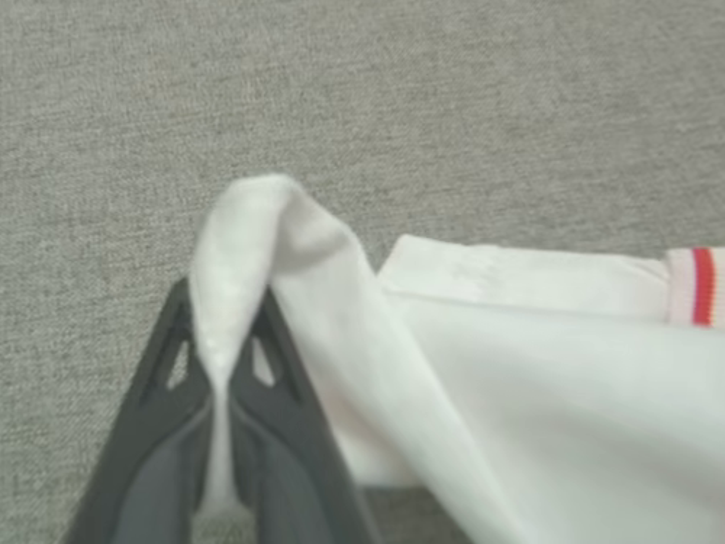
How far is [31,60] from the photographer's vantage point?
0.173m

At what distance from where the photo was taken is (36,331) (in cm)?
13.2

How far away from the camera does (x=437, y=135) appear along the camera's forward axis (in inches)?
6.85

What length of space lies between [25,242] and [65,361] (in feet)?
0.102

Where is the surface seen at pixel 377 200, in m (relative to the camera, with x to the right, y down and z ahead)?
(0.003, -0.016, 0.161)

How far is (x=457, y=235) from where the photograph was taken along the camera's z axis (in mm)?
158

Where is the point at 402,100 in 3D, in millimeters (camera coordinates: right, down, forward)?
(9, -42, 180)

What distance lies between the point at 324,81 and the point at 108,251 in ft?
0.236

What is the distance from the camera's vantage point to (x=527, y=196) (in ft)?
0.547

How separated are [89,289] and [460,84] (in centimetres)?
10.4

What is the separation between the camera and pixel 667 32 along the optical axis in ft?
0.670

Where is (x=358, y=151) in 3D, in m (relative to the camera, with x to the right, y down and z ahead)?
(-0.001, -0.028, 0.169)

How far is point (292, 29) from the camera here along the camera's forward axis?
19.1 cm

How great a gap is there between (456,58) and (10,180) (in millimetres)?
116

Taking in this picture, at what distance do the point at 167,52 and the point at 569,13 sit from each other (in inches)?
4.27

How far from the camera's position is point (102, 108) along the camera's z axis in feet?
0.546

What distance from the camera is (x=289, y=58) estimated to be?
0.602 ft
